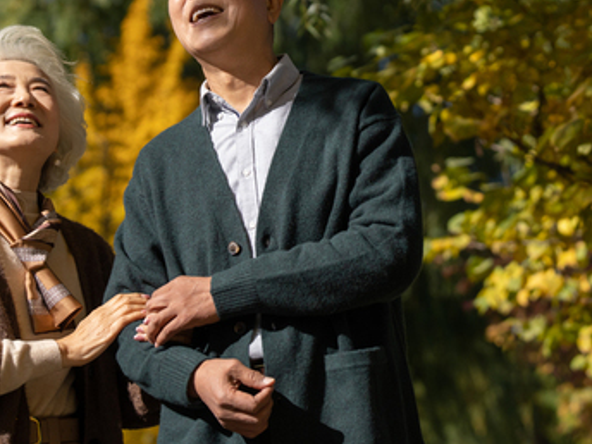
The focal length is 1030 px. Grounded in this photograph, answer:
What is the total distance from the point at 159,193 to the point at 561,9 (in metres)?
1.40

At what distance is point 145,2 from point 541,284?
620 cm

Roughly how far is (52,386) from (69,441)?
12 centimetres

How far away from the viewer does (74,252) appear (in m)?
2.19

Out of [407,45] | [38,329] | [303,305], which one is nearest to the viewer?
[303,305]

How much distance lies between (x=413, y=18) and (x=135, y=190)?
1792 millimetres

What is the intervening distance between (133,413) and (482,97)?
131 centimetres

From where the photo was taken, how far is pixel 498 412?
9.38 meters

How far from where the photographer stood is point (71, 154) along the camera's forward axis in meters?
2.29

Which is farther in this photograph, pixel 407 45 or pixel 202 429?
pixel 407 45

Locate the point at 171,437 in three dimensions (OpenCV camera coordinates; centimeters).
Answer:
(-21, 36, 175)

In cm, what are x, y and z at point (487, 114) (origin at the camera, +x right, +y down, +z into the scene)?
(52, -29, 275)

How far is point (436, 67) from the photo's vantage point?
2763 millimetres

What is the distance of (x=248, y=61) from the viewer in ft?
6.12

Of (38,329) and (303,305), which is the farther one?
(38,329)

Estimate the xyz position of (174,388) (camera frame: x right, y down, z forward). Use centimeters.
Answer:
(-19, 26, 165)

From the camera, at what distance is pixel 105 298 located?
1.94 metres

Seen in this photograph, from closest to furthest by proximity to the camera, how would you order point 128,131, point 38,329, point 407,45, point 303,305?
point 303,305 → point 38,329 → point 407,45 → point 128,131

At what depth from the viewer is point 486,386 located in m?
9.34

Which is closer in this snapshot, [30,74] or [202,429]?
[202,429]

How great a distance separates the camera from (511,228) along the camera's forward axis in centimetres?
325

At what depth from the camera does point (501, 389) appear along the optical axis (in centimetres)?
943

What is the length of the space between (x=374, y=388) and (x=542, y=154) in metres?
1.24
